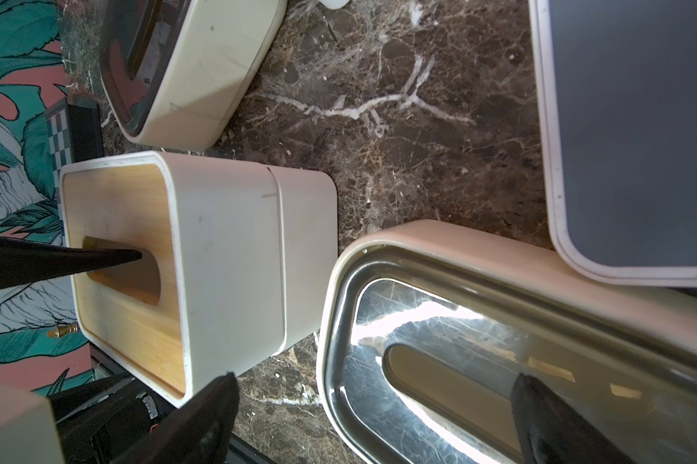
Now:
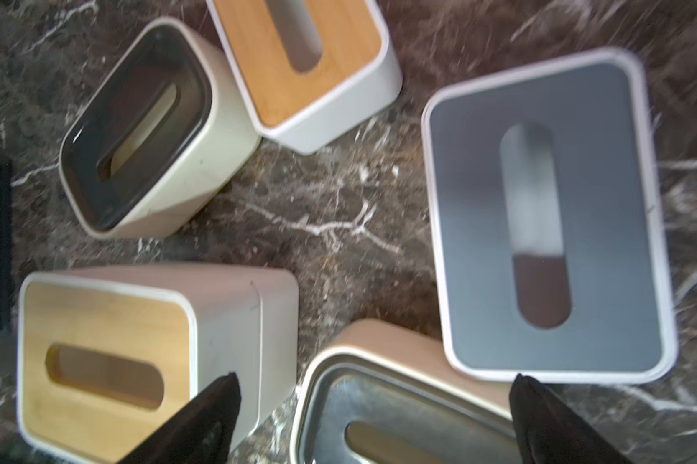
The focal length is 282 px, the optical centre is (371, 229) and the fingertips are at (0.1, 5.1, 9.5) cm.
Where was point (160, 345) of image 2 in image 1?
[151, 227]
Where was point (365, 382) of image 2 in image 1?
[412, 286]
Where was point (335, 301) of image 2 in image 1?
[381, 205]
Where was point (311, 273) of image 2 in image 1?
[351, 172]
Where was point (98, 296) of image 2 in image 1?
[103, 177]
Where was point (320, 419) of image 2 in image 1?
[351, 337]
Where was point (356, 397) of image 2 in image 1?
[399, 309]
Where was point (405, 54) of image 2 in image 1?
out of view
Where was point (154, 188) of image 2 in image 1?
[168, 71]
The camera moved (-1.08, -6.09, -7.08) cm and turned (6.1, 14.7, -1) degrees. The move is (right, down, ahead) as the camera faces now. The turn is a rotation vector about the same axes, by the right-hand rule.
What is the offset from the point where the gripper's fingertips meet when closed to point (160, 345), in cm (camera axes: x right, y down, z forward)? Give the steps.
In image 1: (151, 227)
Lens distortion: small
Without the rotation = (151, 227) rotated by (-6.1, -14.7, 1) degrees = (-1, 255)
Parallax in x = -1 - 160 = -161 px
Pixels from centre = -1 - 371 = -372 px
Depth = (focal length * move right - pixels from centre * move ahead) / parallax = (282 * (-1.08) - (-372) * (-7.08)) / (-161) = (-304.56 - 2633.76) / (-161) = -2938.32 / (-161) = 18.3 cm
Right of the camera: about -13.8 cm
Down from the camera: about 7.1 cm
From the fingertips = (right, down, depth) - fingertips = (-13.8, 7.1, 18.3) - (0.1, 5.1, 9.5) = (-13.9, 2.0, 8.8) cm
Would the fingertips close on that exact spot? no
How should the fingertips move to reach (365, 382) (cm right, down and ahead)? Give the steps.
In image 1: (412, 286)
Lens distortion: small, but non-square pixels can throw off triangulation
Estimated depth: about 19.5 cm
Right of the camera: about -0.4 cm
Down from the camera: about 9.9 cm
From the fingertips = (right, down, depth) - fingertips = (-0.4, 9.9, 19.5) - (0.1, 5.1, 9.5) = (-0.5, 4.8, 10.0) cm
Would the fingertips close on that exact spot? no
